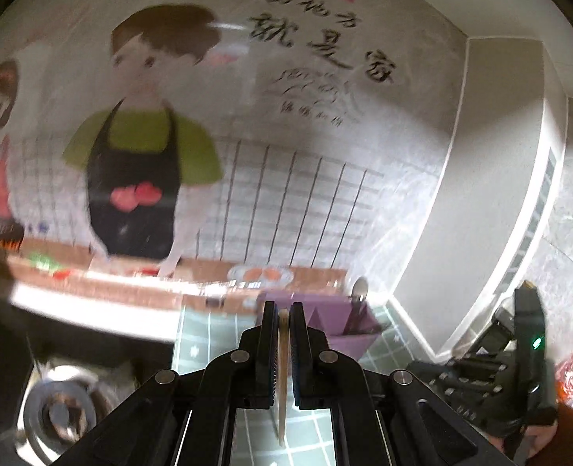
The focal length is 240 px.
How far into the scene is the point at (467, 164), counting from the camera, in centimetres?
34.3 centimetres
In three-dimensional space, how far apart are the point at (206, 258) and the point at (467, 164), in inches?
19.7 inches
